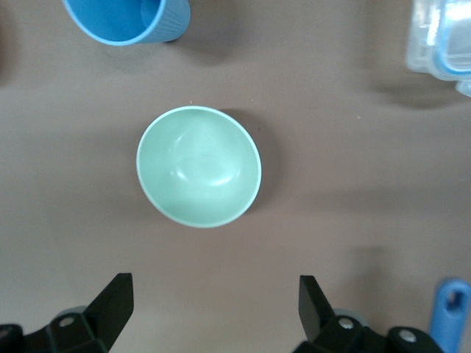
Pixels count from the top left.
**Question:** If the gripper were to line up with the green bowl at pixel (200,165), would it shift left or right?
(A) right
(B) left
**Answer:** B

**Question:** Along the approach vector, what's the offset from the TCP to the green bowl?
(A) 0.13 meters
(B) 0.20 meters
**Answer:** B

**Question:** Figure out if the end effector must move up or down in its own image frame to point at the green bowl.
(A) up
(B) down
**Answer:** A

